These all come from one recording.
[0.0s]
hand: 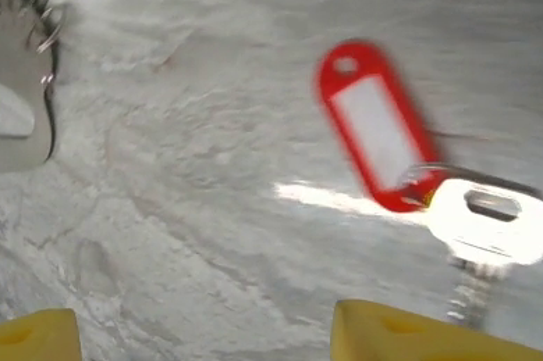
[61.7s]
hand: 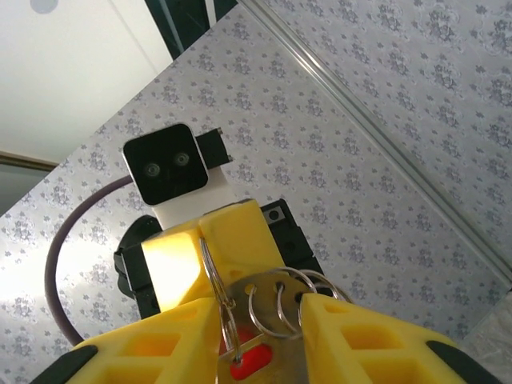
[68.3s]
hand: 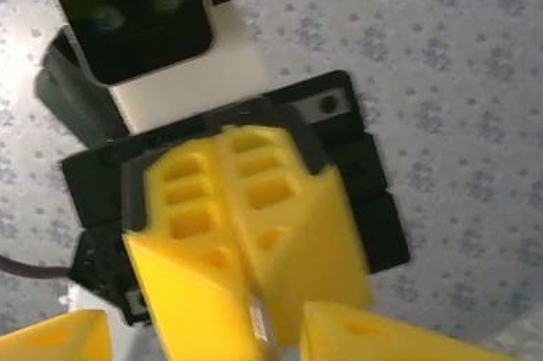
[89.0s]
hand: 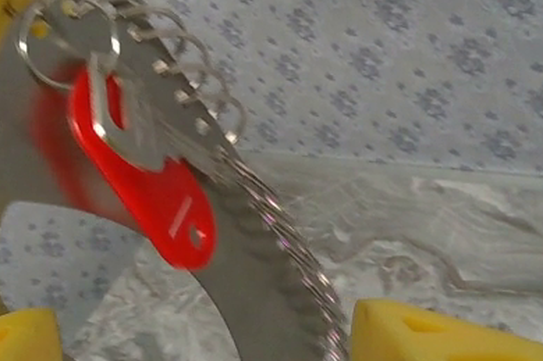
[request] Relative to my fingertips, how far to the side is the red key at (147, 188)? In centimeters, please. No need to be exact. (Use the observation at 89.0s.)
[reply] 1 to the left
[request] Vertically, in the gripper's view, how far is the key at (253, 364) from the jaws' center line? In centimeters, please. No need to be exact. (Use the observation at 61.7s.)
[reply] 2 down
